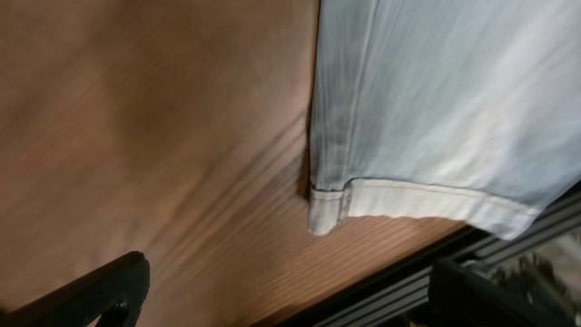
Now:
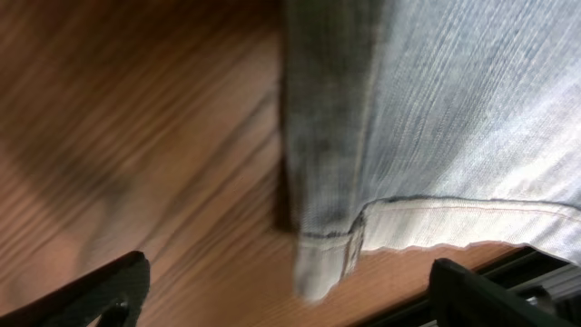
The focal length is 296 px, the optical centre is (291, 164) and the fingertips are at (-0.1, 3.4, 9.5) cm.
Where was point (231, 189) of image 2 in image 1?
[275, 165]
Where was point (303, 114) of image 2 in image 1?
[320, 122]
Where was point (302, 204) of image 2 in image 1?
[317, 171]
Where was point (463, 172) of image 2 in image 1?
[411, 163]
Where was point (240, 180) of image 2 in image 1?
[282, 159]
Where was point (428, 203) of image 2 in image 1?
[391, 183]
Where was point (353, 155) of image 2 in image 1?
[345, 144]
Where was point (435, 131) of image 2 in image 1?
[389, 135]
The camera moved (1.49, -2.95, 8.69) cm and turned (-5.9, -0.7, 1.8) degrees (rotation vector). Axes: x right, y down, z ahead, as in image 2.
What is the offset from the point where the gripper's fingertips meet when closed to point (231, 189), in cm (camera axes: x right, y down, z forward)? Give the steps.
In image 1: (275, 165)
Lens distortion: small
Without the rotation = (275, 165) rotated by (5.9, 0.7, -1.8) degrees = (278, 135)
Parallax in y = 135 − 189 = -54 px
Pixels from centre = 135 − 164 = -29 px
Depth = (focal length × move down − pixels from centre × move ahead) ÷ parallax = (296 × (-2.95) − (-29) × 8.69) ÷ (-54) = (-873.2 − (-252.01)) ÷ (-54) = -621.19 ÷ (-54) = 11.5 cm
Right of the camera = (x − centre x) × depth ÷ focal length = (231 − 291) × 11.5 ÷ 296 = -2.3 cm
Down from the camera = (y − centre y) × depth ÷ focal length = (189 − 164) × 11.5 ÷ 296 = 1.0 cm
Offset = (right, down, depth) − fingertips = (-2.3, 1.0, 11.5) − (-0.1, 3.4, 9.5) = (-2.2, -2.4, 2.0) cm
Between the fingers? no
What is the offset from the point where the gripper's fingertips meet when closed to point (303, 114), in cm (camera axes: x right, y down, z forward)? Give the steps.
In image 1: (320, 122)
Lens distortion: small
Without the rotation = (320, 122) rotated by (5.9, 0.7, -1.8) degrees = (322, 89)
Parallax in y = 89 − 114 = -25 px
Pixels from centre = 89 − 164 = -75 px
Depth = (focal length × move down − pixels from centre × move ahead) ÷ parallax = (296 × (-2.95) − (-75) × 8.69) ÷ (-25) = (-873.2 − (-651.75)) ÷ (-25) = -221.45 ÷ (-25) = 8.9 cm
Right of the camera = (x − centre x) × depth ÷ focal length = (303 − 291) × 8.9 ÷ 296 = 0.4 cm
Down from the camera = (y − centre y) × depth ÷ focal length = (114 − 164) × 8.9 ÷ 296 = -1.5 cm
Offset = (right, down, depth) − fingertips = (0.4, -1.5, 8.9) − (-0.1, 3.4, 9.5) = (0.5, -4.9, -0.6) cm
Between the fingers? no
